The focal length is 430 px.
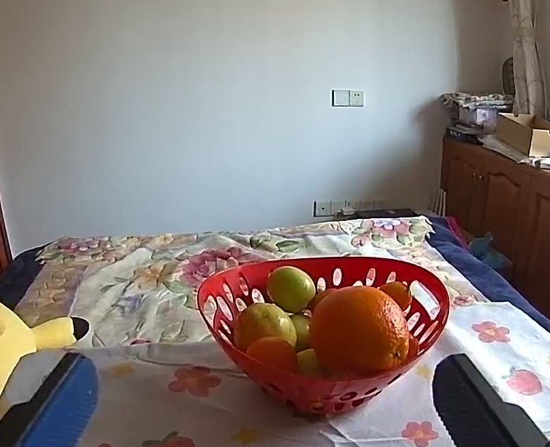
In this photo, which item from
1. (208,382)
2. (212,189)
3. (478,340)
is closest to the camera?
(208,382)

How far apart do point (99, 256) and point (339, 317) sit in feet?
3.731

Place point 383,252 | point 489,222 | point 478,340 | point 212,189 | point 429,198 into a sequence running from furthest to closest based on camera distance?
1. point 429,198
2. point 212,189
3. point 489,222
4. point 383,252
5. point 478,340

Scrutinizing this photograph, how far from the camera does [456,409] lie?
0.097 metres

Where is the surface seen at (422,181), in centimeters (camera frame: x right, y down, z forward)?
(85.1, -24.6, 238.1)

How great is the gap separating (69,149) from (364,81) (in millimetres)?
1570

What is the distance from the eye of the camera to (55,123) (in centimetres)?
197.0

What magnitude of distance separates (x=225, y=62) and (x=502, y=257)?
161.0 centimetres

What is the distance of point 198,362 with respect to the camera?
46.2 cm

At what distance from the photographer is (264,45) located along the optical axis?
2008 mm

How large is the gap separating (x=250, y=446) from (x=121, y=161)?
1.983 metres

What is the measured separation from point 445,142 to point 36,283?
2125 mm

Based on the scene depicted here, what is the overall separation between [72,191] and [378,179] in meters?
1.662

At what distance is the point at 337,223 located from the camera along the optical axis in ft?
5.228

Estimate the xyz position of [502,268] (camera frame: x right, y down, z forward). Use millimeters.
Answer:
(1026, 195, 1744)

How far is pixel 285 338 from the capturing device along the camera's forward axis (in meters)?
0.401

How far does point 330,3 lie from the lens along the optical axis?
6.480 ft

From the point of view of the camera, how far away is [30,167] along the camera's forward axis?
2022mm

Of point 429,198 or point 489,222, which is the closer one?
point 489,222

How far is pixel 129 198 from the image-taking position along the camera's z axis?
2.171 meters

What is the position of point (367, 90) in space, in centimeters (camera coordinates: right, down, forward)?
(48.5, -69.8, 216.1)

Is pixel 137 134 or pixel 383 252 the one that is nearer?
pixel 383 252

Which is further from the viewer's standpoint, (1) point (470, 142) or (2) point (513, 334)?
(1) point (470, 142)
